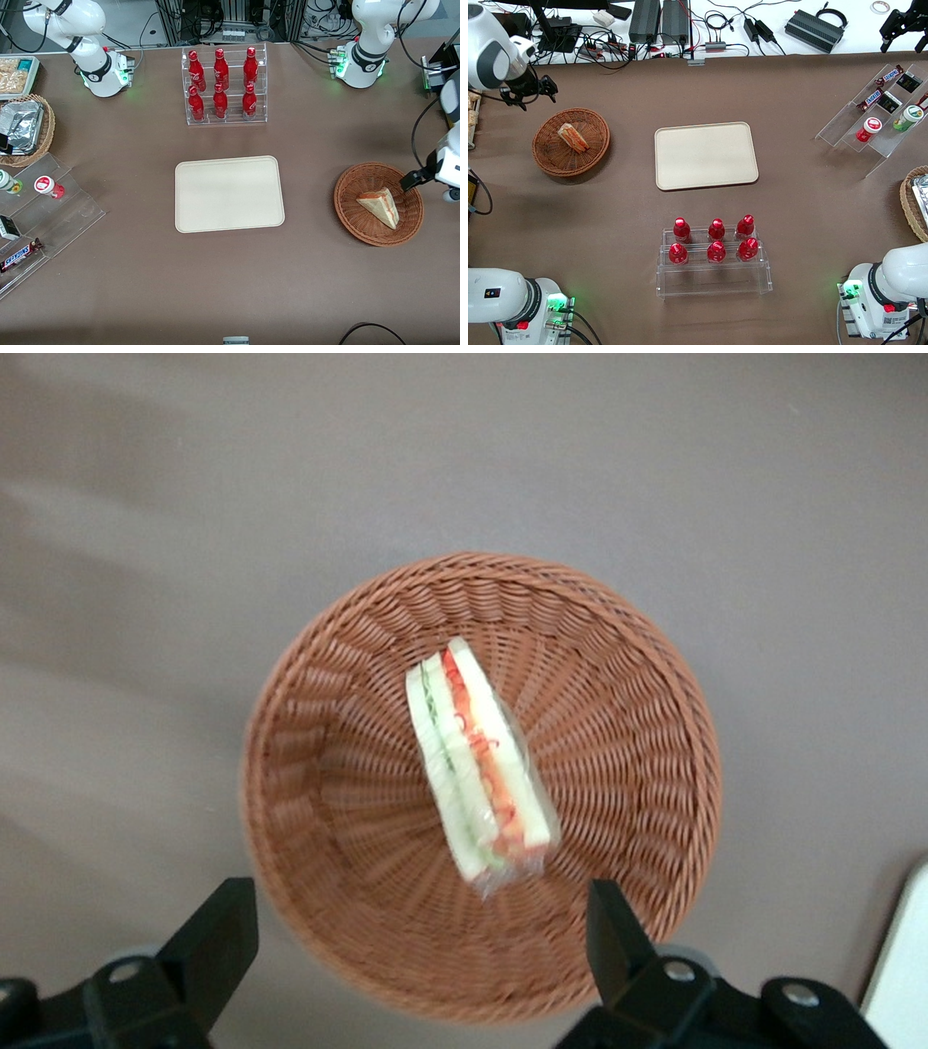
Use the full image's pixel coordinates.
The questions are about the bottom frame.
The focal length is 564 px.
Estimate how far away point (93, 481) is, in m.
0.381
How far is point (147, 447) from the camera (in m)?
0.379
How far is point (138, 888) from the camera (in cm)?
40.3
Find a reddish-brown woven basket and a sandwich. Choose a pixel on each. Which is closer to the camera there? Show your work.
Reddish-brown woven basket: pixel (324, 788), depth ≈ 38.7 cm
Sandwich: pixel (479, 758), depth ≈ 29.4 cm
Depths: 29.4 < 38.7
Closer: sandwich
